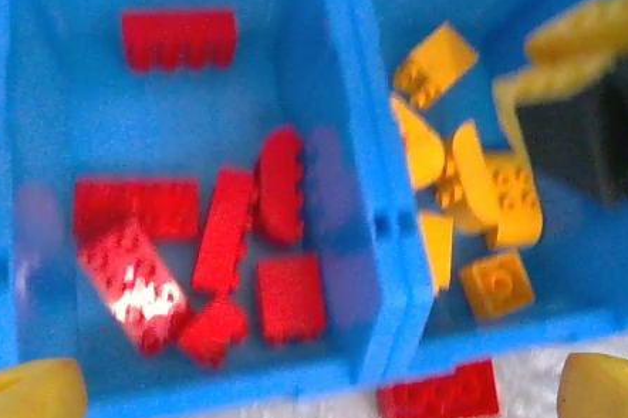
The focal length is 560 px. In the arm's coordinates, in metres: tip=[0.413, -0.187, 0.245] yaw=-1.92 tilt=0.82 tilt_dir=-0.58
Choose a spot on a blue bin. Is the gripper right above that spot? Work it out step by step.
Blue bin: at (347, 164)
Going straight down, the gripper lands at: (230, 382)
Offset right in the image ~ 0.043 m
Offset up in the image ~ 0.089 m
Image right, in the arm's axes = (cos(yaw), sin(yaw)) = (cos(-1.92), sin(-1.92)) = (-0.342, -0.940)
Image up, in the arm's axes = (-sin(yaw), cos(yaw)) = (0.940, -0.342)
Move = offset right * image right + offset up * image up = 0.043 * (-0.342, -0.940) + 0.089 * (0.940, -0.342) = (0.069, -0.071) m
New position = tip + move = (0.413, -0.187) + (0.069, -0.071) = (0.482, -0.258) m
Length of the move = sqrt(0.069**2 + (-0.071)**2) = 0.099 m
Lined up (within 0.02 m)? 0.099 >= 0.02, so no
